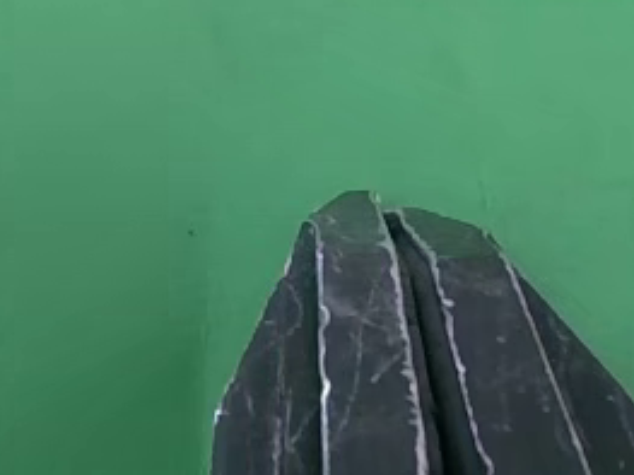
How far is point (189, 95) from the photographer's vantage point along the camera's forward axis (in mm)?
117

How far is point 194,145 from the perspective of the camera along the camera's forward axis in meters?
0.113

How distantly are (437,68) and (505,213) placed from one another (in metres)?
0.019

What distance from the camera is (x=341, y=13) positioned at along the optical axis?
118mm

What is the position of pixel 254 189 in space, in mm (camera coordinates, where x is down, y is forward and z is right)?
(-6, 109, -7)

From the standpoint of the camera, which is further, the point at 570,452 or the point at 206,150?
the point at 206,150

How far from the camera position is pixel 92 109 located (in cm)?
11.6

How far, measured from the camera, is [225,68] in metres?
0.118

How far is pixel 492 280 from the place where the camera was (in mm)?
78

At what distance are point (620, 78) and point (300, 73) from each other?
0.039 metres

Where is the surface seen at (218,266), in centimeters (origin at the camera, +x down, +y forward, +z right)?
(0.3, 10.3, -1.1)

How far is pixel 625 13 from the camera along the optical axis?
115mm

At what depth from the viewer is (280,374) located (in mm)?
70

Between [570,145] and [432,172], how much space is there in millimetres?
16

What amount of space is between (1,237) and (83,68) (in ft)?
0.080

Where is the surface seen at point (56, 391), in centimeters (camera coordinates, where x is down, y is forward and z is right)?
(1.6, 10.0, -2.7)

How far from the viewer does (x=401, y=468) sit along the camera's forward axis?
0.062 metres
